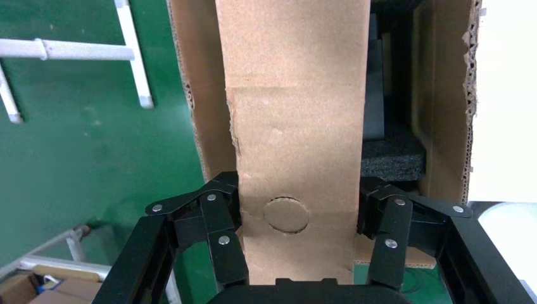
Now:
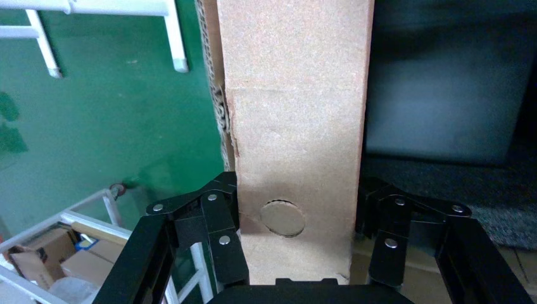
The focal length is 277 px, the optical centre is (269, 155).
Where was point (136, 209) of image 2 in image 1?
[102, 249]
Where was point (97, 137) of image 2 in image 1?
[59, 179]
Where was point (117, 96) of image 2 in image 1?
[82, 136]
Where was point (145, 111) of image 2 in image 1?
[111, 147]
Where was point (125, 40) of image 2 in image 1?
[90, 84]
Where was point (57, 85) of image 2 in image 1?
[18, 130]
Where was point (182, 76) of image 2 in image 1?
[148, 112]
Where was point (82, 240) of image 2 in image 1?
[46, 282]
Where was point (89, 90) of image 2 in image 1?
[52, 132]
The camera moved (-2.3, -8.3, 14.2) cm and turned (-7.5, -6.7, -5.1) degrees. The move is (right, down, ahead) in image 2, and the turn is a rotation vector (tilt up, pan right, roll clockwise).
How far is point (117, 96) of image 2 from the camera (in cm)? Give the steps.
Same point in image 1: (82, 136)
Lens distortion: small
Without the rotation = (82, 136) rotated by (7.5, 6.7, 5.1) degrees = (126, 87)
Shift in x = 126 − 117 = 9 px, too small to triangulate
Depth by eye ≈ 155.4 cm
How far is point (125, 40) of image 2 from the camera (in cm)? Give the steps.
Same point in image 1: (90, 84)
Lens distortion: small
Without the rotation = (90, 84) rotated by (7.5, 6.7, 5.1) degrees = (134, 36)
Shift in x = 134 − 125 = 9 px, too small to triangulate
Depth by eye ≈ 134.1 cm
